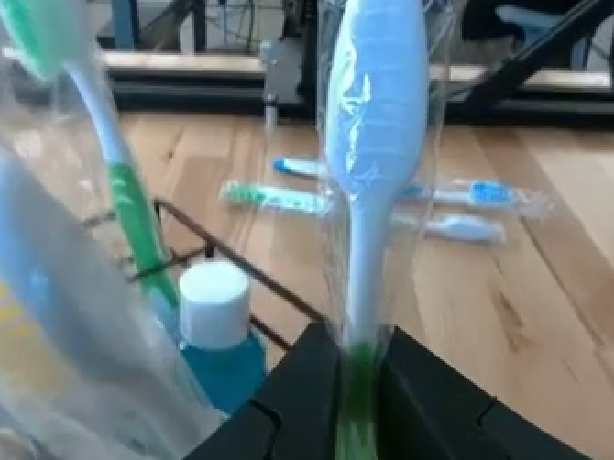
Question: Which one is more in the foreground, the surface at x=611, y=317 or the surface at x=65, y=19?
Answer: The surface at x=65, y=19.

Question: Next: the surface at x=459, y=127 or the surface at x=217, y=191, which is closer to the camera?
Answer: The surface at x=217, y=191.

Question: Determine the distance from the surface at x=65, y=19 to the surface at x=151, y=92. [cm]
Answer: Roughly 46.3 centimetres.

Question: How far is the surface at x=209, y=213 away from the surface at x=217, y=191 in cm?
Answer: Roughly 3.2 centimetres.

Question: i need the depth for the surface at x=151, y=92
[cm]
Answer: Roughly 58.2 centimetres.

